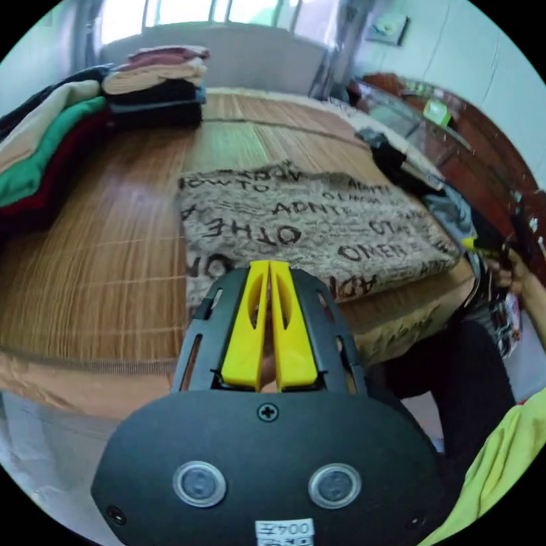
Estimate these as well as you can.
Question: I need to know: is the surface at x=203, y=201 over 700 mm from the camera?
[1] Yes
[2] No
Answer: 2

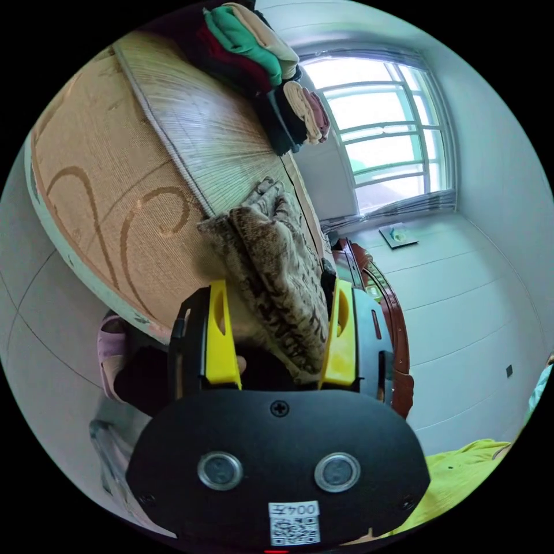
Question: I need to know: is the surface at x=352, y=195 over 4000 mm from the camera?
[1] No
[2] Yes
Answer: 1

